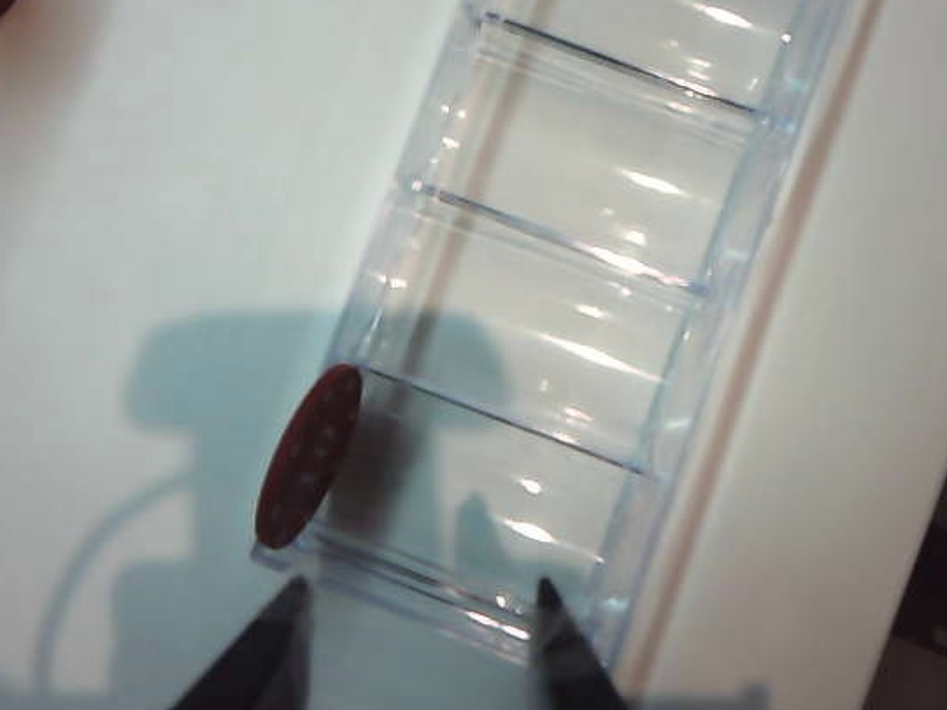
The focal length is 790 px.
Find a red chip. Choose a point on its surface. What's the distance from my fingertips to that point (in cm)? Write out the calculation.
Where the fingertips would meet: at (419, 610), depth ≈ 9.5 cm
Red chip: at (313, 447), depth ≈ 15.7 cm
Forward = object depth − fingertip depth = 15.7 − 9.5 = 6.2 cm
Right of the fingertips ≈ -2.7 cm
Down from the fingertips ≈ -0.7 cm
Total distance = √(forward² + right² + down²) = √(6.2² + (-2.7)² + (-0.7)²) = 6.8 cm
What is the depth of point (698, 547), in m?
0.180
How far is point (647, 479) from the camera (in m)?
0.181
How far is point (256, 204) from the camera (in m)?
0.187
